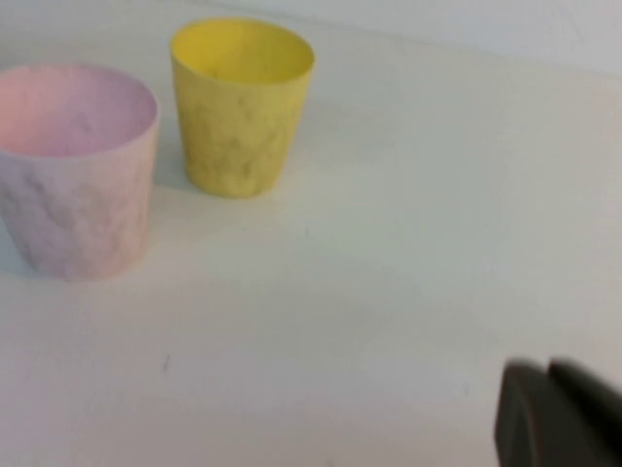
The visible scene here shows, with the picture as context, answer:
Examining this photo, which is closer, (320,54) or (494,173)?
(494,173)

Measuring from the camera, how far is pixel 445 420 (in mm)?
262

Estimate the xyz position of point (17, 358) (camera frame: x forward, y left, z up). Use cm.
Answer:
(25.2, 12.4, -4.7)

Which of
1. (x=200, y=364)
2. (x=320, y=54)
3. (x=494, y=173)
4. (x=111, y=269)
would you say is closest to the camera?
(x=200, y=364)

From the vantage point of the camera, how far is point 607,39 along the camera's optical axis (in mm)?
553

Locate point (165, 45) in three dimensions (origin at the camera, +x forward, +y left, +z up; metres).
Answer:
(0.483, 0.115, 0.167)

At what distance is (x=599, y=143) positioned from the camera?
47.2 cm

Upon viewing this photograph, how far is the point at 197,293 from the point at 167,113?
170 millimetres

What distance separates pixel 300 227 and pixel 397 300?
7.3 centimetres

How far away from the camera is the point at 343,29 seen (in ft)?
1.84

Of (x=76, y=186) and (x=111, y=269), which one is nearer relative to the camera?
(x=76, y=186)

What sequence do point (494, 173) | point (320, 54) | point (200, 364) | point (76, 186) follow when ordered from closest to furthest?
1. point (76, 186)
2. point (200, 364)
3. point (494, 173)
4. point (320, 54)

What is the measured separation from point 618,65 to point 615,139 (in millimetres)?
133

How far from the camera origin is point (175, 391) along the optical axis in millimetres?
252

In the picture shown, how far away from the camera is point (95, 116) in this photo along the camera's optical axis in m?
0.29

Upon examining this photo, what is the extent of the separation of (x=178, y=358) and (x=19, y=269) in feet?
0.31

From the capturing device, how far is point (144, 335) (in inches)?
10.67

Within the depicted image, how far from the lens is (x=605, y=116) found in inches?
20.05

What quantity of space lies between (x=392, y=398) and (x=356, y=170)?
17.7cm

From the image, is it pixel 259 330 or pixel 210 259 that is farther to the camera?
pixel 210 259

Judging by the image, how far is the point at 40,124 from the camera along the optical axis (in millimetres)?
282

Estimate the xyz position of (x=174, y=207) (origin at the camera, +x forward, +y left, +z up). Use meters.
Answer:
(0.339, 0.076, 0.024)
